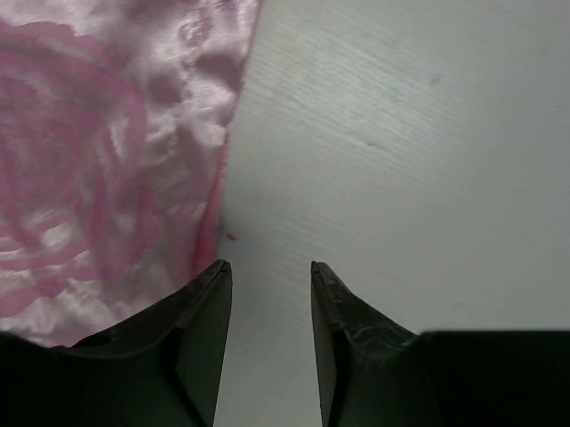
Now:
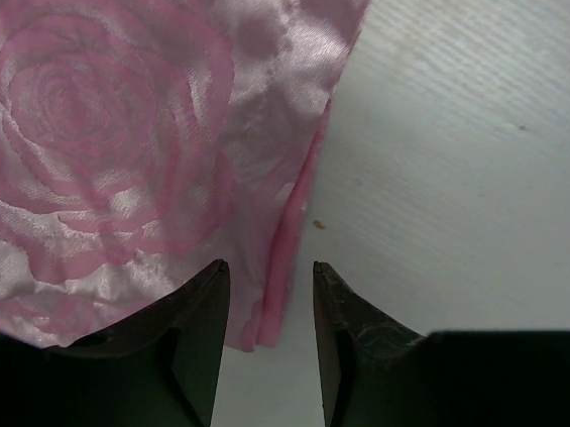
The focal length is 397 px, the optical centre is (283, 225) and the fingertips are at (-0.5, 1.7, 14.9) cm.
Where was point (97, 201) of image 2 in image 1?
[28, 239]
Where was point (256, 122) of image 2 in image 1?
[170, 156]
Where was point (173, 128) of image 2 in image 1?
[97, 167]
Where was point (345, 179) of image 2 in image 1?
[247, 196]
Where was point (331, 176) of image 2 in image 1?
[235, 195]
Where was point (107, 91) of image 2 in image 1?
[35, 140]
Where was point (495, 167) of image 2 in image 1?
[358, 174]
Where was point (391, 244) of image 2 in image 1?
[293, 246]
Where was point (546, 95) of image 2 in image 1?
[381, 120]
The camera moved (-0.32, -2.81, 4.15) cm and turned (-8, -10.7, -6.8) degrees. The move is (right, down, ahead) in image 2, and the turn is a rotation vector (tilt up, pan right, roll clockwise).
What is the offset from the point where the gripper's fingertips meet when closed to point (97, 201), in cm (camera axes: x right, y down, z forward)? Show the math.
Match in image 1: (28, 239)
Lens distortion: small
With the camera's turn undone = (28, 239) rotated by (8, 10.7, 6.8) degrees = (124, 161)
Parallax in y = 161 − 201 = -40 px
Pixels from centre = 161 − 225 = -64 px
Depth = (focal length × move down − pixels from centre × move ahead) / parallax = (397 × (-2.81) − (-64) × 4.15) / (-40) = (-1115.57 − (-265.6)) / (-40) = -849.97 / (-40) = 21.2 cm
Right of the camera = (x − centre x) × depth / focal length = (97 − 283) × 21.2 / 397 = -9.9 cm
Down from the camera = (y − centre y) × depth / focal length = (201 − 225) × 21.2 / 397 = -1.3 cm
Offset = (right, down, depth) − fingertips = (-9.9, -1.3, 21.2) − (-0.5, 1.7, 14.9) = (-9.4, -3.0, 6.3) cm
Would closing now pinch that exact spot? no
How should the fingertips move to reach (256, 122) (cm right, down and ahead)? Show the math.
Match in image 1: (170, 156)
Lens distortion: small
With the camera's turn undone = (170, 156) rotated by (8, 10.7, 6.8) degrees = (256, 92)
Parallax in y = 92 − 122 = -30 px
Pixels from centre = 92 − 225 = -133 px
Depth = (focal length × move down − pixels from centre × move ahead) / parallax = (397 × (-2.81) − (-133) × 4.15) / (-30) = (-1115.57 − (-551.95)) / (-30) = -563.62 / (-30) = 18.8 cm
Right of the camera = (x − centre x) × depth / focal length = (256 − 283) × 18.8 / 397 = -1.3 cm
Down from the camera = (y − centre y) × depth / focal length = (122 − 225) × 18.8 / 397 = -4.9 cm
Offset = (right, down, depth) − fingertips = (-1.3, -4.9, 18.8) − (-0.5, 1.7, 14.9) = (-0.8, -6.6, 3.9) cm
Would closing now pinch that exact spot? no
